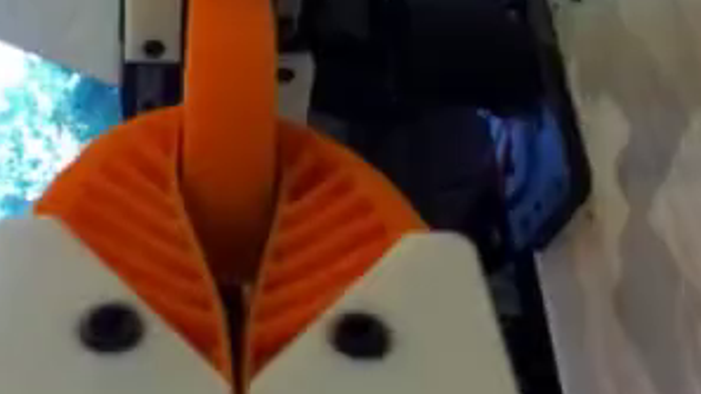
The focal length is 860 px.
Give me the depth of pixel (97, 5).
~29.4cm.
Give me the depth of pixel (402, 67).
~41.1cm.
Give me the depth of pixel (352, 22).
~38.9cm.
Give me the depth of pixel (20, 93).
~269.3cm.
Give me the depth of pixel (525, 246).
~44.3cm.
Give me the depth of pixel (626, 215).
~36.4cm.
